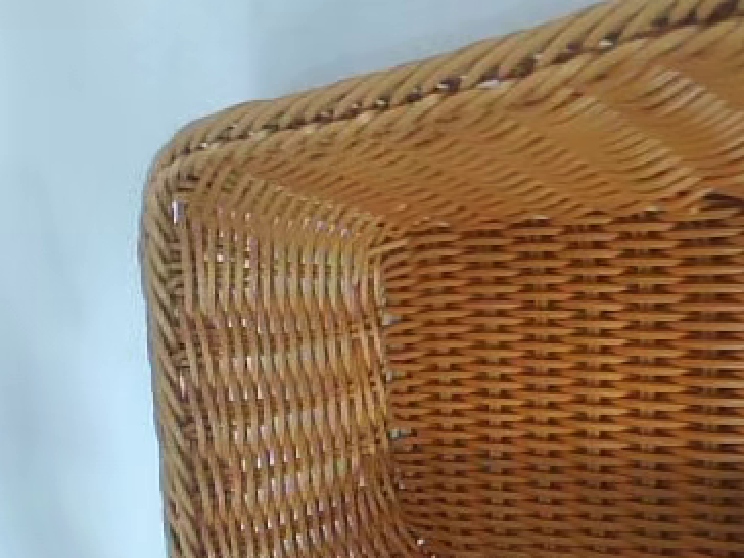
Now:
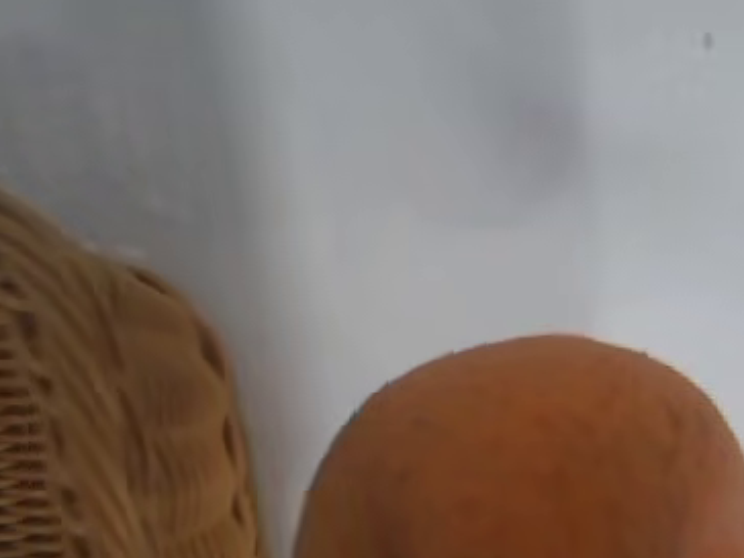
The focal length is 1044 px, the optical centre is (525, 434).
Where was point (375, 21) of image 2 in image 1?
out of view
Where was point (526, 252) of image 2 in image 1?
out of view
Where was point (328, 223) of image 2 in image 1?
out of view
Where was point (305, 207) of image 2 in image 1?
out of view
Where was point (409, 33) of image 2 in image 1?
out of view
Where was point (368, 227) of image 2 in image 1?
out of view
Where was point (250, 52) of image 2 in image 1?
out of view
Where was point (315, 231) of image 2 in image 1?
out of view
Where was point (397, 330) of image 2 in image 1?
out of view
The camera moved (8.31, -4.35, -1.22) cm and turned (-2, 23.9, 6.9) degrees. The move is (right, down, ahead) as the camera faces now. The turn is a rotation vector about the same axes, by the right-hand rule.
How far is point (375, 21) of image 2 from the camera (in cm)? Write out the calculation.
Same point in image 1: out of view, so can't triangulate
Depth ~ 25.2 cm
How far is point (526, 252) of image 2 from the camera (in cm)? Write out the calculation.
Same point in image 1: out of view, so can't triangulate
Depth ~ 25.5 cm
